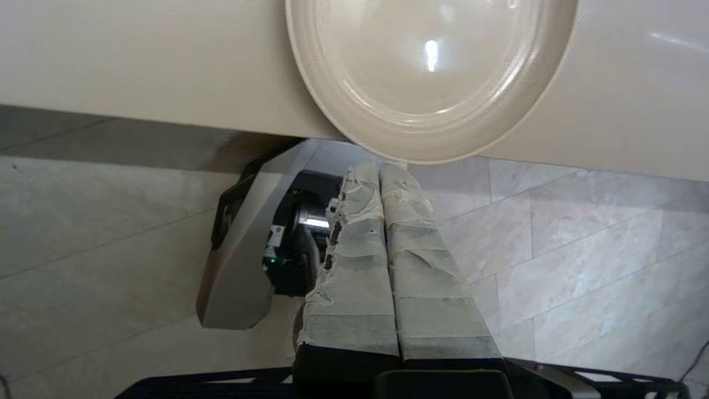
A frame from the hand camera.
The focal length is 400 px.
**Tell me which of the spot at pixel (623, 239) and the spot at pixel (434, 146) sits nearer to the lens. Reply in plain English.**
In this photo, of the spot at pixel (623, 239) and the spot at pixel (434, 146), the one closer to the camera is the spot at pixel (434, 146).

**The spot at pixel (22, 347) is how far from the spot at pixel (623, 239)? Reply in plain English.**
A string stretched from the spot at pixel (623, 239) to the spot at pixel (22, 347) would measure 244.4cm.

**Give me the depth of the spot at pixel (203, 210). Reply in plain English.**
The distance between the camera and the spot at pixel (203, 210) comes out to 119.8cm.

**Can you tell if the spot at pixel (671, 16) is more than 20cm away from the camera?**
Yep.

